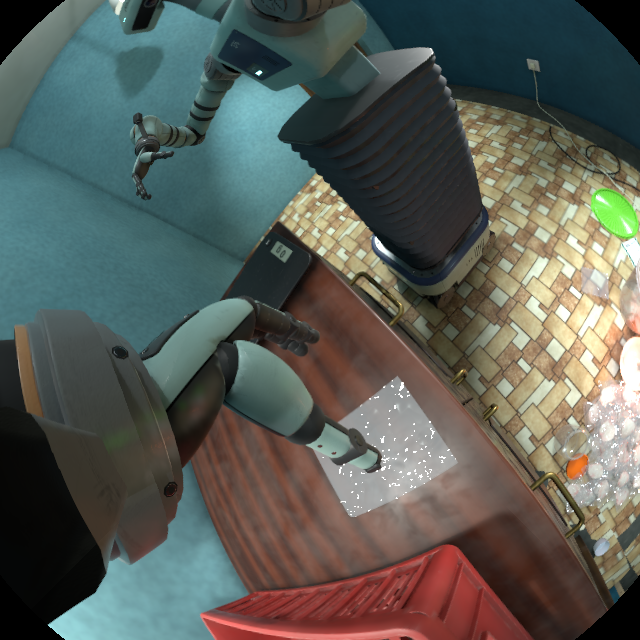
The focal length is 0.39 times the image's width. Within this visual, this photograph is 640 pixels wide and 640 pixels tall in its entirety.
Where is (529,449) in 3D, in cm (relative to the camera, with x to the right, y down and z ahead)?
(78.5, 48.5, 59.4)

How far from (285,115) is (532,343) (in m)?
2.09

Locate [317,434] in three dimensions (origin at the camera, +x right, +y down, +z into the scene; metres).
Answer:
(-0.001, 0.044, 0.087)

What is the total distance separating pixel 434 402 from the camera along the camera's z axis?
0.23m

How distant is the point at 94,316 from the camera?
1.800 ft

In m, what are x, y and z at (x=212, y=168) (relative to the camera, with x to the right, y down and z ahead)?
(-0.786, -1.108, 1.449)

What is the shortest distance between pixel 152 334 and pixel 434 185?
3.242 feet

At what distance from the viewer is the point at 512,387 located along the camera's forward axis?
0.72m

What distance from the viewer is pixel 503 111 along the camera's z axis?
2.998 ft

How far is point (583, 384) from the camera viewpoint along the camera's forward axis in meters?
0.52

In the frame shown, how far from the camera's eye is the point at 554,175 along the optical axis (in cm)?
70.0

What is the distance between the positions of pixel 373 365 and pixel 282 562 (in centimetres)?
36.2

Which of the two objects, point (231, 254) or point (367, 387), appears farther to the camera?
point (231, 254)

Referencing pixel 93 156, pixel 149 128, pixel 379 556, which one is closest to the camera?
pixel 379 556

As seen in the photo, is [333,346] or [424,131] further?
[424,131]

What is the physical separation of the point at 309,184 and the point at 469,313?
1645 millimetres

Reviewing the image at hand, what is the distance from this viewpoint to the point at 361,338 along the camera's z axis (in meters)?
0.30

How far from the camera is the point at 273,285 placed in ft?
1.36

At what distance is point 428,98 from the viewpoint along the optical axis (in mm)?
349

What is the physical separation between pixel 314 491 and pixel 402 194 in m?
0.61

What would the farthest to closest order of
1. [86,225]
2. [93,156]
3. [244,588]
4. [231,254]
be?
1. [231,254]
2. [93,156]
3. [86,225]
4. [244,588]

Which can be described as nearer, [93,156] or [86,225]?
[86,225]

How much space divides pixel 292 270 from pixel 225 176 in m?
1.66
